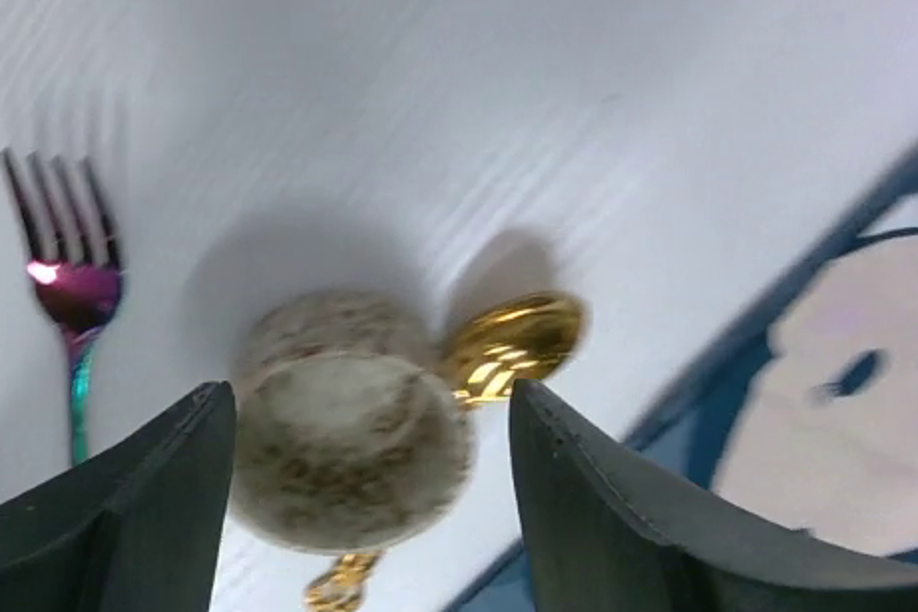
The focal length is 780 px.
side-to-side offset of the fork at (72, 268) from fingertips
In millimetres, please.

From here, 85 millimetres left.

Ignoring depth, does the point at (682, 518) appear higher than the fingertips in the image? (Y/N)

N.

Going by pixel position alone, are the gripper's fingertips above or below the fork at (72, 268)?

The gripper's fingertips appear below the fork at (72, 268) in the picture.

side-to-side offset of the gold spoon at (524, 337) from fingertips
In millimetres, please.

From here, 44 millimetres right.

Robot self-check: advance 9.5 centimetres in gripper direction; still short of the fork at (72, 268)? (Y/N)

N

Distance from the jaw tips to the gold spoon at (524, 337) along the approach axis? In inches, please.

Around 2.2 inches forward.

